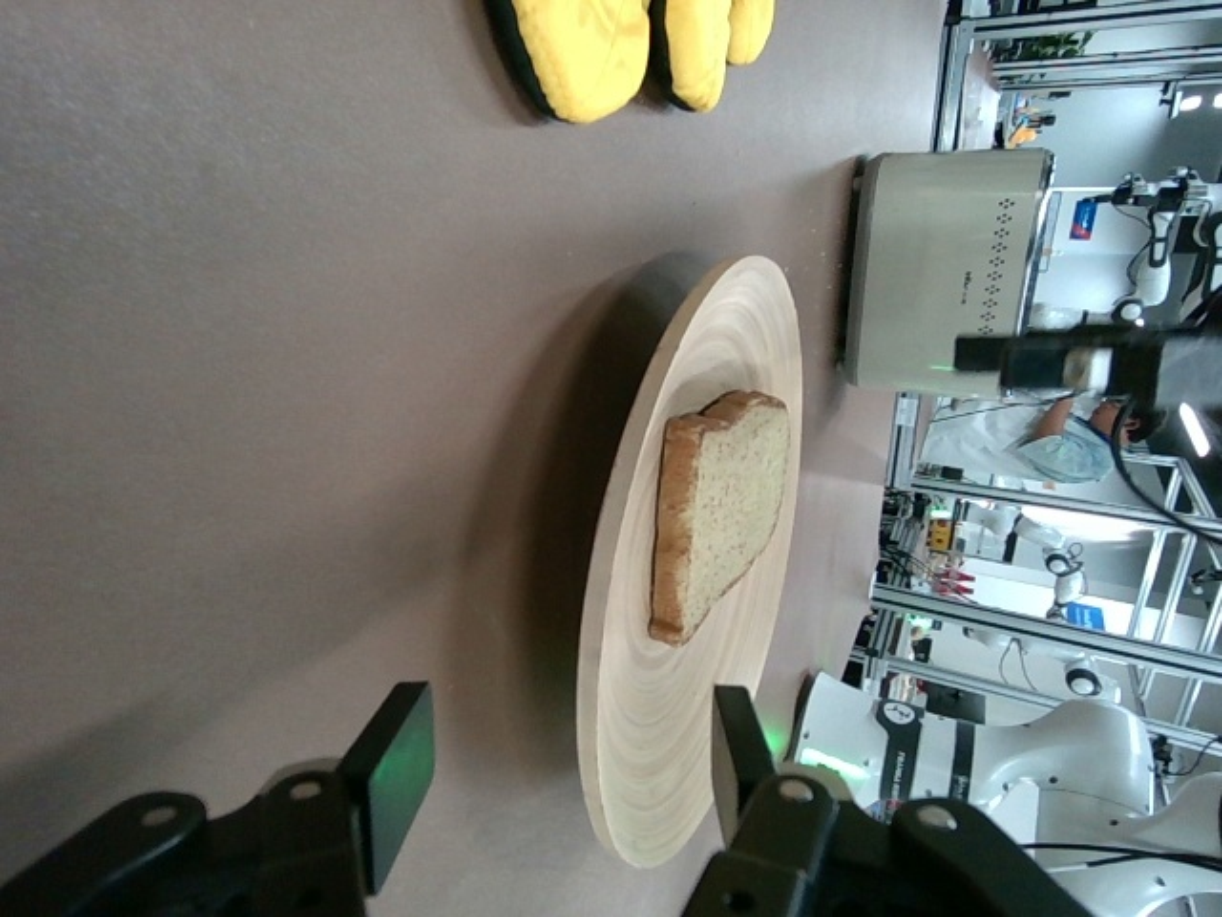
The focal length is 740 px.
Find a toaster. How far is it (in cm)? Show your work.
Location: (946, 270)
Edge pixels: (932, 395), (957, 153)
Span in pixels = √((957 − 932)² + (395 − 153)²) = 243 px
True span ≈ 24.0 cm
Distance = focal length × true span / span in pixels = 740 × 24.0 / 243 = 73.1 cm
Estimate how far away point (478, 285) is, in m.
0.233
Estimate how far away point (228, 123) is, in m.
0.151
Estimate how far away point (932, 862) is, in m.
0.096
